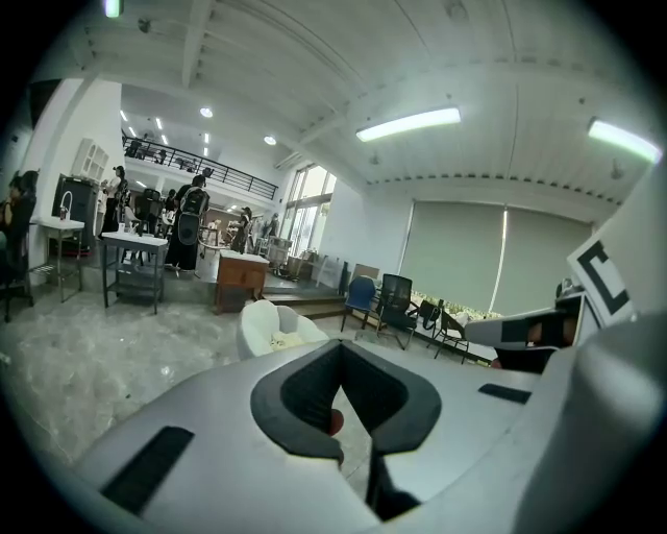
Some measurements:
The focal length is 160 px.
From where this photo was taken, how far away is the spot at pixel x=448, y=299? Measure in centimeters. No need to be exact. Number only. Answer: 238
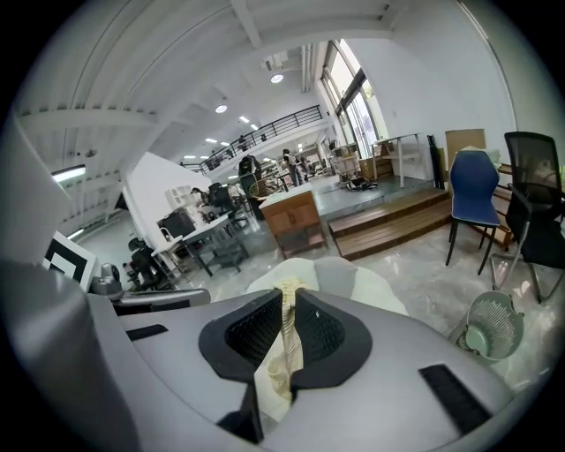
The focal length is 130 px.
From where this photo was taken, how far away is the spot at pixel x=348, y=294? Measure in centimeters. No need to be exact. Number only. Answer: 66
